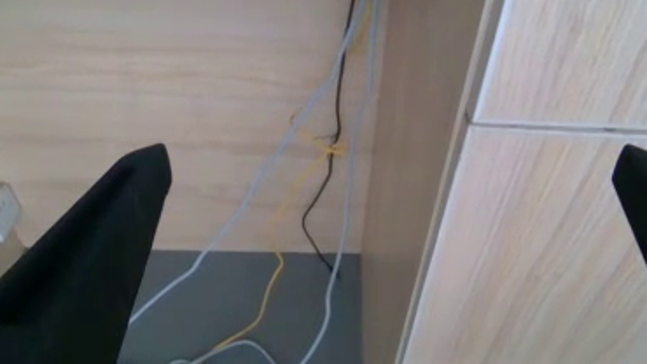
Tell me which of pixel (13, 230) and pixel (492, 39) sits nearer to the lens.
pixel (492, 39)
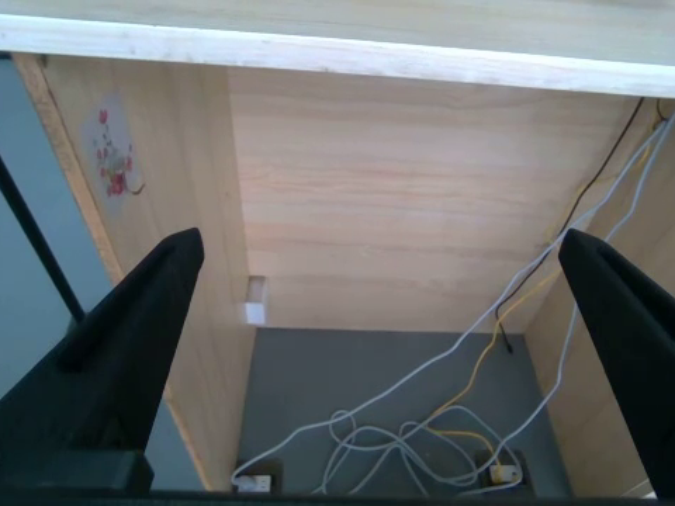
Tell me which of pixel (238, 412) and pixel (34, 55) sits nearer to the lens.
pixel (34, 55)
